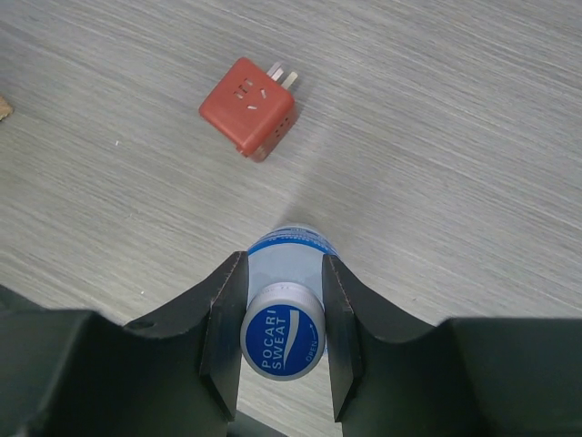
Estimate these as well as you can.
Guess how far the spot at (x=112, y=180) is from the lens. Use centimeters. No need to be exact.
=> About 34 cm.
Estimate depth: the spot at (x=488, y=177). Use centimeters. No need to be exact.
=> Roughly 32 cm from the viewpoint.
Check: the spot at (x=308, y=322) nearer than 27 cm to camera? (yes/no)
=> yes
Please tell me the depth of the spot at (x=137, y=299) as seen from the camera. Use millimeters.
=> I'd say 336 mm.
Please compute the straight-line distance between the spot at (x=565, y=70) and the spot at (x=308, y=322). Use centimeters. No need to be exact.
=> 35 cm
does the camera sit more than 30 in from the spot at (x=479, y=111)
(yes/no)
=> no
